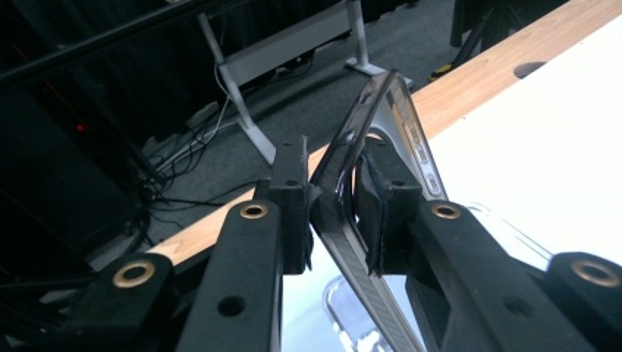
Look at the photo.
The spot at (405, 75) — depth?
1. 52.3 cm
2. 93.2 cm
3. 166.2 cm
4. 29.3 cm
3
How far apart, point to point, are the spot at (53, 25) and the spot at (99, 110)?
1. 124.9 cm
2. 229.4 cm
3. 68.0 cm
3
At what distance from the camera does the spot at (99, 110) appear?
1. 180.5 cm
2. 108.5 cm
2
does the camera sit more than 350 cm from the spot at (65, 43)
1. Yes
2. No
2
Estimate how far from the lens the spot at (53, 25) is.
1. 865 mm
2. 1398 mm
2
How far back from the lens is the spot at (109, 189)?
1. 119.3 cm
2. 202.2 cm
1
